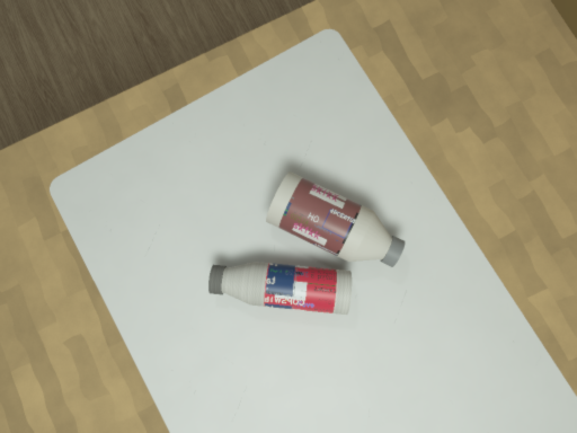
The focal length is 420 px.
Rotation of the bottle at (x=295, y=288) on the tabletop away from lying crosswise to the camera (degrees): 6
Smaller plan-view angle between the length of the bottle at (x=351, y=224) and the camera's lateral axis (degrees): 26
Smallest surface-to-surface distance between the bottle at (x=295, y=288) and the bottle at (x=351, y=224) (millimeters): 9
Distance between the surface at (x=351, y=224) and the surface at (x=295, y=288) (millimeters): 82
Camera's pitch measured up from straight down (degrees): 9
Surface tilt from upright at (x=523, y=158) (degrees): 90
